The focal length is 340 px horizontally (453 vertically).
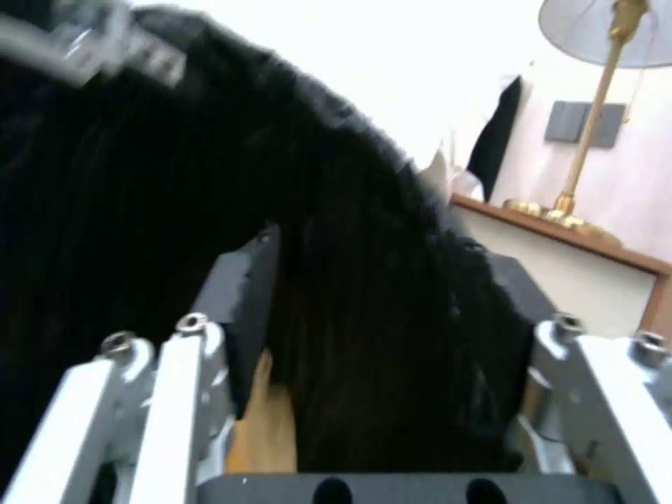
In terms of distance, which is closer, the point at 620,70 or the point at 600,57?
the point at 600,57

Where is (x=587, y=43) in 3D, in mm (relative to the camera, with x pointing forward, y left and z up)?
(802, -591, 370)

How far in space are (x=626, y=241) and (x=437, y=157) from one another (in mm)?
608

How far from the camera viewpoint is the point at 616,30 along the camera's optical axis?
28.18 inches

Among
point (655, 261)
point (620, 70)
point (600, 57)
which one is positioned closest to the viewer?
point (655, 261)

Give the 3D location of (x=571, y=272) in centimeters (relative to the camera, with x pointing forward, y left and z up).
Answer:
(60.5, -41.7, -2.7)

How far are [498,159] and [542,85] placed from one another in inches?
8.25

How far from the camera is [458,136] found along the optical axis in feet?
3.240

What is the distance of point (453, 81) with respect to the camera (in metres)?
1.020

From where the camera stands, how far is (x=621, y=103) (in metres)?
0.929

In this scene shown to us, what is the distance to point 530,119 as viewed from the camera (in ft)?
3.606

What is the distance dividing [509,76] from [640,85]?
1.071 feet

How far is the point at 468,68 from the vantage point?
1.064 m

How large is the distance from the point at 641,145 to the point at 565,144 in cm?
17.1

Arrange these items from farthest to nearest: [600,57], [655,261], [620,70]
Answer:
[620,70] > [600,57] > [655,261]

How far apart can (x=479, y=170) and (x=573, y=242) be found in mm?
557

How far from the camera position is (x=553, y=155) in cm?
103.1

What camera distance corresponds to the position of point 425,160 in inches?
25.33

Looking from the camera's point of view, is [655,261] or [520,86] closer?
[655,261]

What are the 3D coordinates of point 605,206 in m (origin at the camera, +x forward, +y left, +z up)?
(0.922, -0.727, 0.093)

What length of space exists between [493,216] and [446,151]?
158mm

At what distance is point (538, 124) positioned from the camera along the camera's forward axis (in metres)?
1.077
